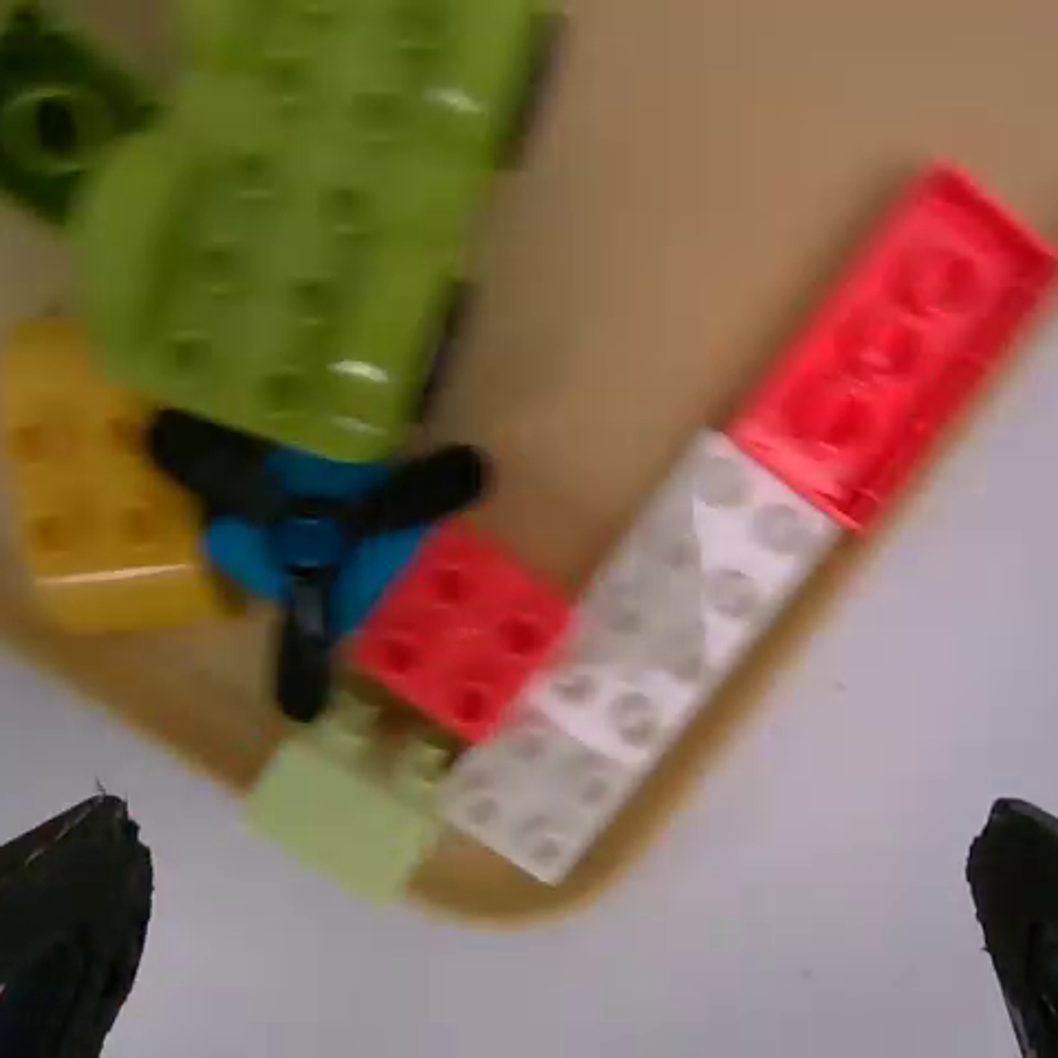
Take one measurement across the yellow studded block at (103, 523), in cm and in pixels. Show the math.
True span ≈ 5.9 cm
Endpoints: (14, 331), (152, 629)
Span in the image = √((152 − 14)² + (629 − 331)²) = 328 px
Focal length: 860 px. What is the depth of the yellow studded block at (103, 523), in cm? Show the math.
Distance from the camera = focal length × true span ÷ span in the image = 860 × 5.9 ÷ 328 = 15.5 cm
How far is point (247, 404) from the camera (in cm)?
13.8
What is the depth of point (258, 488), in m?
0.147
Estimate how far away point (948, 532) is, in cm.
18.3
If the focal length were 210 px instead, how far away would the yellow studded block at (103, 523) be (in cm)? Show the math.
Distance from the camera = focal length × true span ÷ span in the image = 210 × 5.9 ÷ 328 = 3.8 cm
